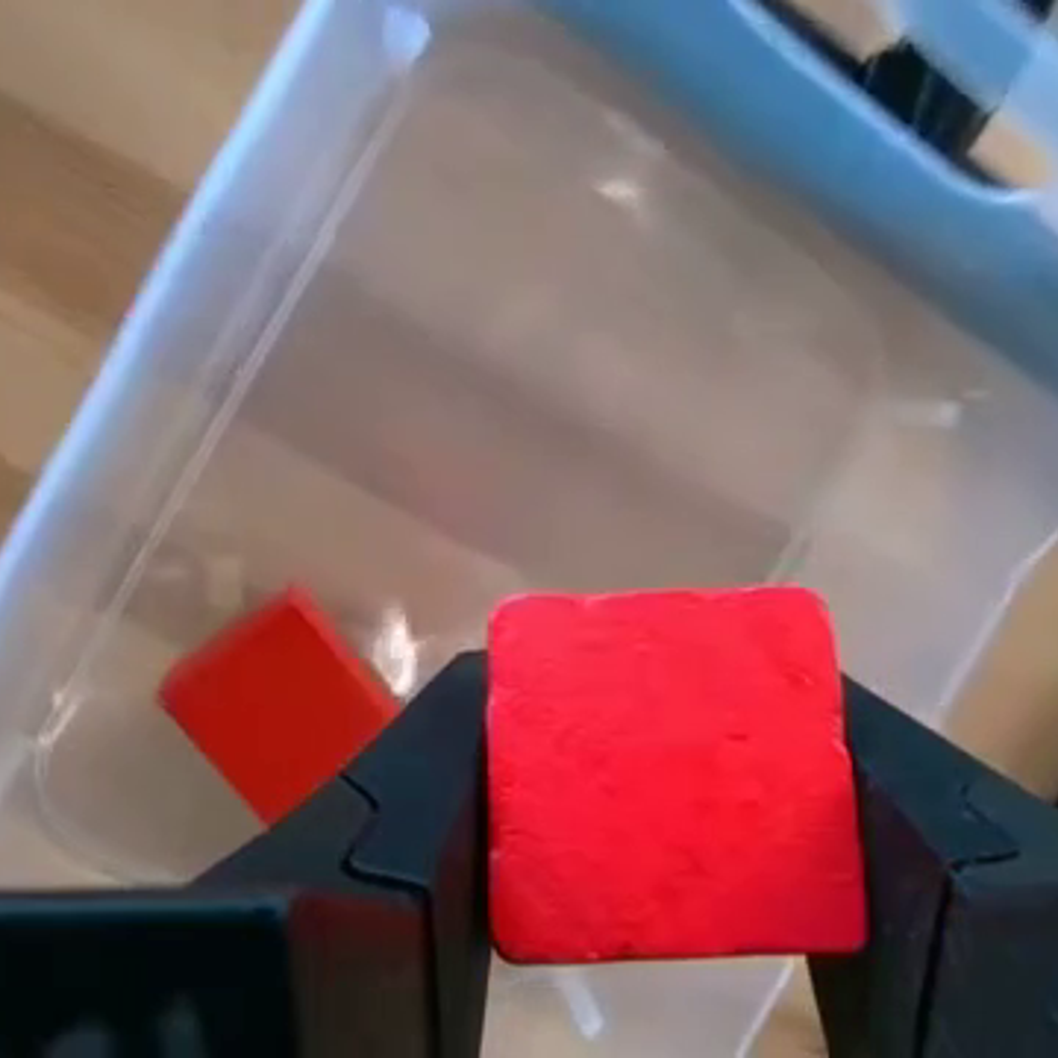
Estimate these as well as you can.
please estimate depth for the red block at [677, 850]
7.7 centimetres

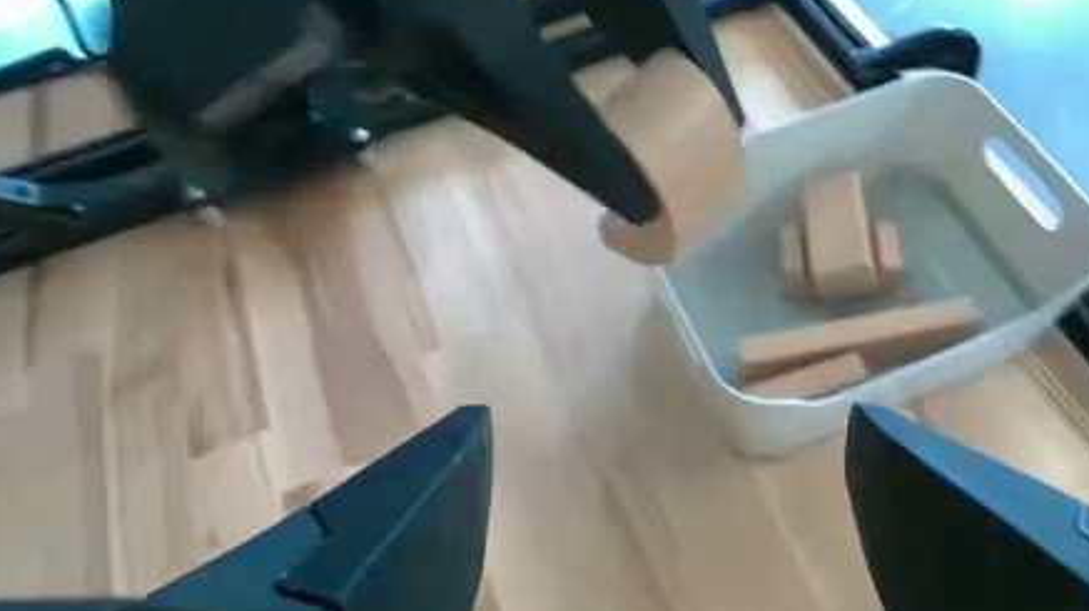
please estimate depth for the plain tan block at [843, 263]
40.8 centimetres

